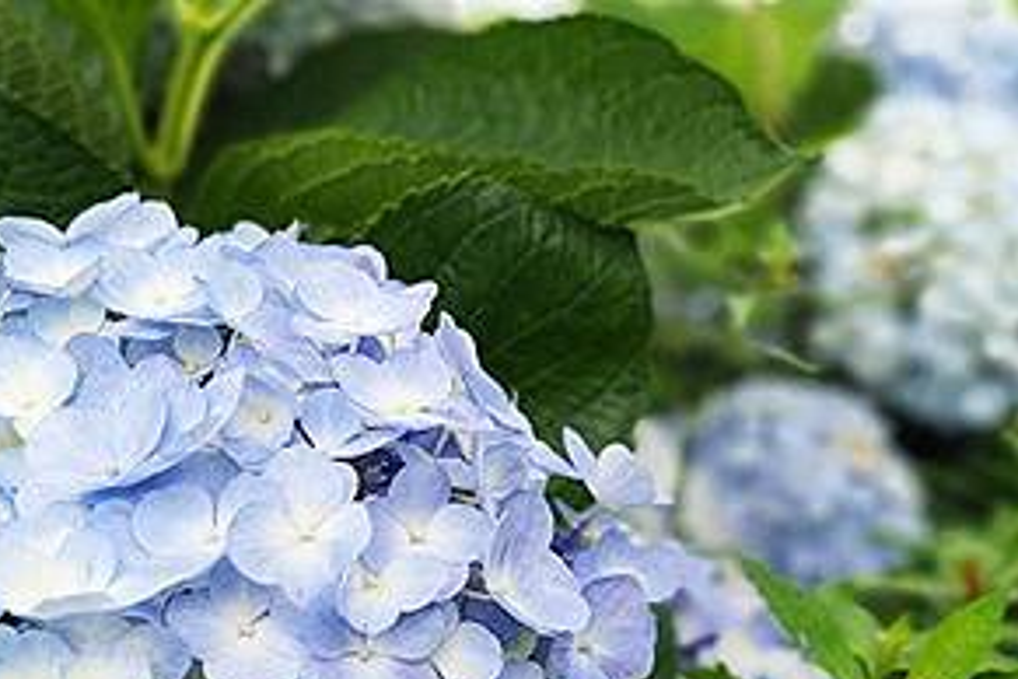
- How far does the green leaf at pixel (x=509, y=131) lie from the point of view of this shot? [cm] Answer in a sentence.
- Seen from the camera, the green leaf at pixel (x=509, y=131) lies at a depth of 99.8 centimetres.
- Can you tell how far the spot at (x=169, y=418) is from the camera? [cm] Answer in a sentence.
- The range from the camera to the spot at (x=169, y=418) is 75.7 centimetres.
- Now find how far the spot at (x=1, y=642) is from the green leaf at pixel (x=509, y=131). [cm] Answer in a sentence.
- The direct distance between the green leaf at pixel (x=509, y=131) and the spot at (x=1, y=642) works out to 30.7 centimetres.
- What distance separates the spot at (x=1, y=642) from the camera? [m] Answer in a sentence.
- Seen from the camera, the spot at (x=1, y=642) lies at a depth of 0.734 metres.
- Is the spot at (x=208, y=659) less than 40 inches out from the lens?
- yep
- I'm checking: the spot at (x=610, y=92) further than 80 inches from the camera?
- nope
